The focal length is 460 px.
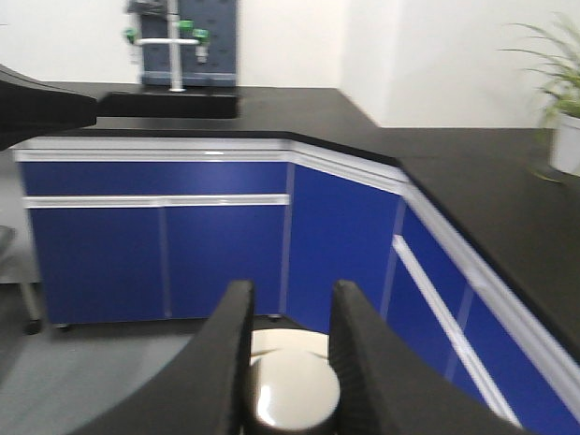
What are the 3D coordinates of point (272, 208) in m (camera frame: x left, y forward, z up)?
(0.054, 1.446, 0.029)

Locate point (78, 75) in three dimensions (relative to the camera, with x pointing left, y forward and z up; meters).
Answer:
(0.858, 1.881, 0.577)

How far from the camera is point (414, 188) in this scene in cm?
107.4

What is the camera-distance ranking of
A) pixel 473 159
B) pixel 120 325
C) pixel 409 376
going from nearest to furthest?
pixel 409 376 < pixel 473 159 < pixel 120 325

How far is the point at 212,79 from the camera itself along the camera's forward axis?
6.158ft

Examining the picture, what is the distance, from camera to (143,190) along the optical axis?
1.38 metres

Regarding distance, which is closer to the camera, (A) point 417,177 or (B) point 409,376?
(B) point 409,376

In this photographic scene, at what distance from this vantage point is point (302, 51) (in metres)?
1.94

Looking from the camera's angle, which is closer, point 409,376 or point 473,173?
point 409,376

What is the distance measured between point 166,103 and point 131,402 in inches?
67.71

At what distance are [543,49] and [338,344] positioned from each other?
5.029 feet

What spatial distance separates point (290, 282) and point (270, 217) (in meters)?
0.24

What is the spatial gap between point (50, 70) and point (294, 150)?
116.4 centimetres

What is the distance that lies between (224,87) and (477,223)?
4.387 ft

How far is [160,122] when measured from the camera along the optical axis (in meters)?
1.36

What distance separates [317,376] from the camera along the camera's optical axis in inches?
3.60

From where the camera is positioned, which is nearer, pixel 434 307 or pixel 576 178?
pixel 434 307

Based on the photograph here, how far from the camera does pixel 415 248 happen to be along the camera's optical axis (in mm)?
1097

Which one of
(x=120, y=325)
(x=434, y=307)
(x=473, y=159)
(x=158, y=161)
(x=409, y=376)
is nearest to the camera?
(x=409, y=376)

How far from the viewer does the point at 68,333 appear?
164.5 centimetres

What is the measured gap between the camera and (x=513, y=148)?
4.114 ft

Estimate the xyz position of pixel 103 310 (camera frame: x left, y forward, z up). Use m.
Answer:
(0.617, 1.560, -0.306)

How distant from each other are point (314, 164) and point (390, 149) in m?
0.23
